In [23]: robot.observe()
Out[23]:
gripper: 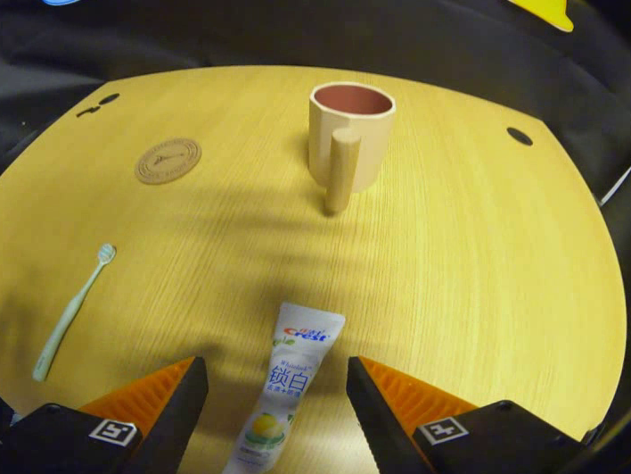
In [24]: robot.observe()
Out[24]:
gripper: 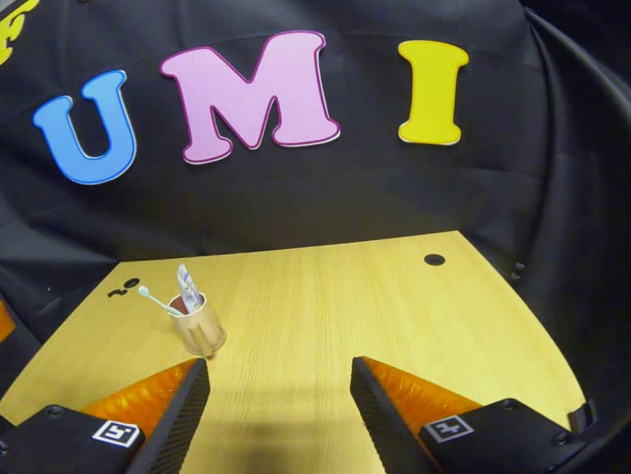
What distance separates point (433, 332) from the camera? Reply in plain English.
I'd estimate 468 millimeters.

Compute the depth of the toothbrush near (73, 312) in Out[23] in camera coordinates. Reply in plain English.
The camera is 192 millimeters from the toothbrush near (73, 312) in Out[23].

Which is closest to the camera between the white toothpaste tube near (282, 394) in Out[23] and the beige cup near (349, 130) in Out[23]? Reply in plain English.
The white toothpaste tube is closer to the camera.

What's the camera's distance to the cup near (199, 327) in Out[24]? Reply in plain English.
That's 444 millimeters.

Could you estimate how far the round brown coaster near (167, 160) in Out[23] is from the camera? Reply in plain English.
About 323 millimeters.

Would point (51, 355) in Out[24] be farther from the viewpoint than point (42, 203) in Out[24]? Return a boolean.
false

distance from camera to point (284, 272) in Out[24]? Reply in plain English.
Looks like 716 millimeters.

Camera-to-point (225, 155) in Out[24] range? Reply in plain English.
The camera is 605 millimeters from point (225, 155) in Out[24].

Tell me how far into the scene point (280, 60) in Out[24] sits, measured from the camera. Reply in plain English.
Approximately 490 millimeters.

